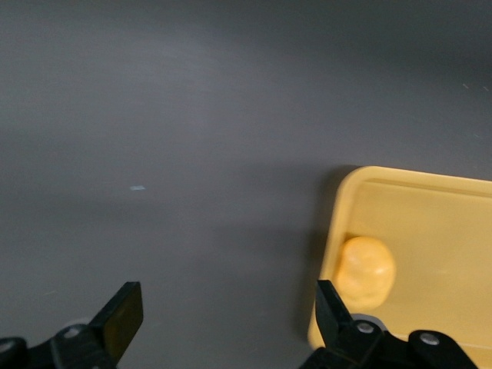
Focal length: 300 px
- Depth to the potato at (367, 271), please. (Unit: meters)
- That's 0.347 meters.
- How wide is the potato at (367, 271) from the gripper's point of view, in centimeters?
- 7.0 centimeters or so.
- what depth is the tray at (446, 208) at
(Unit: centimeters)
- Looks like 37.0 centimeters.
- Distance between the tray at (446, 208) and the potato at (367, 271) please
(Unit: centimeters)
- Looks like 13.3 centimeters.
